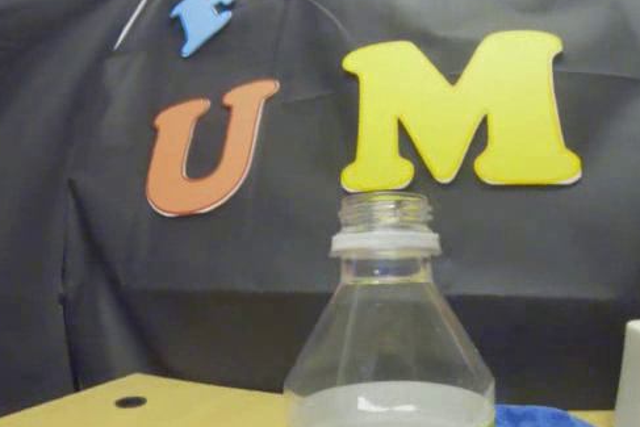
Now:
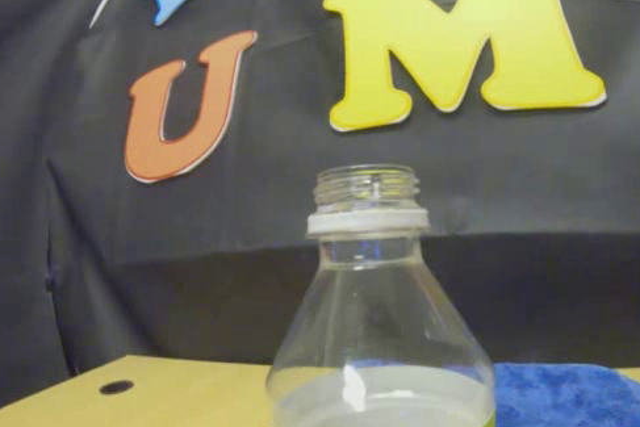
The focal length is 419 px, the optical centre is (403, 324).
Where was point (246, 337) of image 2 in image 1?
[253, 366]
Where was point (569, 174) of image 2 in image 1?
[542, 244]
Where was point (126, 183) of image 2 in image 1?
[147, 212]
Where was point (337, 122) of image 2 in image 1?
[347, 183]
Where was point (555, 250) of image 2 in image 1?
[524, 309]
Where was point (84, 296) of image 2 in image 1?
[95, 313]
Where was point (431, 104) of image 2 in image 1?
[430, 174]
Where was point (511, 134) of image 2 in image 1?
[496, 206]
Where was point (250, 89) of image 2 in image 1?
[270, 140]
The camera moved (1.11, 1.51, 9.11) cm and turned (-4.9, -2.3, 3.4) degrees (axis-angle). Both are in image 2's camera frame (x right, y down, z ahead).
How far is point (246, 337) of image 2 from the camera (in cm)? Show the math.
In image 1: (253, 366)
Lens distortion: too large to triangulate
Depth by eye ~ 62.3 cm
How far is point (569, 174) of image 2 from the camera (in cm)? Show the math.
In image 1: (542, 244)
Lens distortion: too large to triangulate
Depth by eye ~ 42.0 cm
